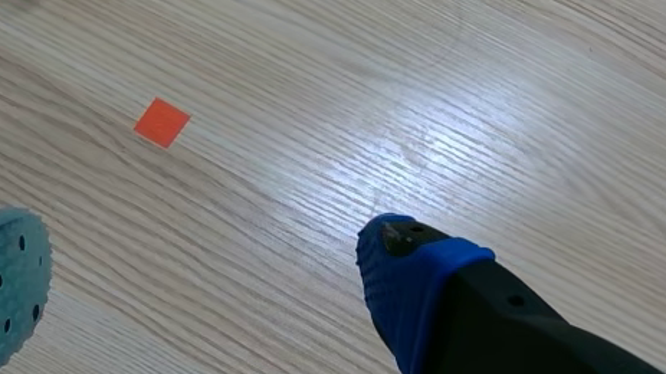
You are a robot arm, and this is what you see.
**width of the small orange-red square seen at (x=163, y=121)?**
1.8 cm

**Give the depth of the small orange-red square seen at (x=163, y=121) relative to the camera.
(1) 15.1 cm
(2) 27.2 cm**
2

